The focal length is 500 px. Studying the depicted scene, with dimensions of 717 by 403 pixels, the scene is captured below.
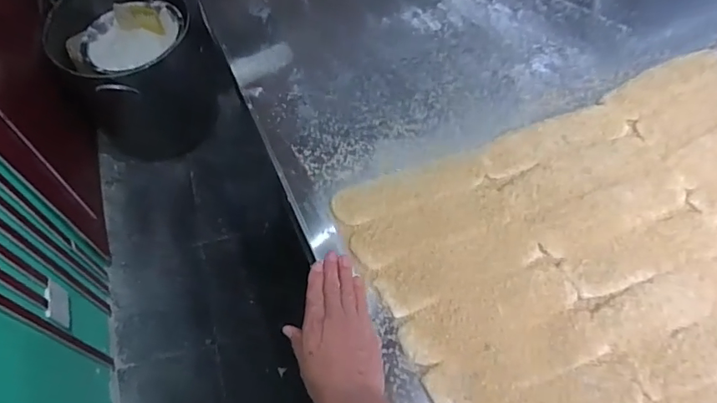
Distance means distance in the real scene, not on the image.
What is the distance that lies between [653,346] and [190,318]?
3.755 ft

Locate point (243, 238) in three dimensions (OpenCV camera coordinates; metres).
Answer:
(-0.343, 0.111, 1.462)

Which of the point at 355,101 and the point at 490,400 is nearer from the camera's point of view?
the point at 490,400

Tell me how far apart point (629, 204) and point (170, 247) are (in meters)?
1.23

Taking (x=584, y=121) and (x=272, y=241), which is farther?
(x=272, y=241)

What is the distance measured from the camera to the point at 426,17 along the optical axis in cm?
80.4

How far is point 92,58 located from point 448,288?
1.22m

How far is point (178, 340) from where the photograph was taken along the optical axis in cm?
135.2

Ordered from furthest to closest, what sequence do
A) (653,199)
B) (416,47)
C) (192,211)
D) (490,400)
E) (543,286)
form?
(192,211) → (416,47) → (653,199) → (543,286) → (490,400)

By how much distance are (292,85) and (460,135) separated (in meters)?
0.25

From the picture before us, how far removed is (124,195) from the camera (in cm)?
154.6

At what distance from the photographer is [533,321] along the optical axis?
57.5 centimetres

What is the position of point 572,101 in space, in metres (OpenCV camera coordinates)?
(0.292, -0.138, 0.737)

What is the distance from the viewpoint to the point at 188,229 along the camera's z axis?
1.51 m

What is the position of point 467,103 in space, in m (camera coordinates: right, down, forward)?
(0.148, -0.136, 0.723)

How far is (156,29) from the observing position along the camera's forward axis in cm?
135.1

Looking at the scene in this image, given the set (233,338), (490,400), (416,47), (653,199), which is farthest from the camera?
(233,338)

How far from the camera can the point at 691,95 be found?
0.73m

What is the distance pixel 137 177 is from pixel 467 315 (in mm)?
1321

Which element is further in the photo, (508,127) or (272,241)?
(272,241)

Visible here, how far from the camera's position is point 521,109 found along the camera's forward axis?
72.1 centimetres

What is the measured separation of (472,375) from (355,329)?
0.429 feet

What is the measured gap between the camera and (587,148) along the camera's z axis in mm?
687
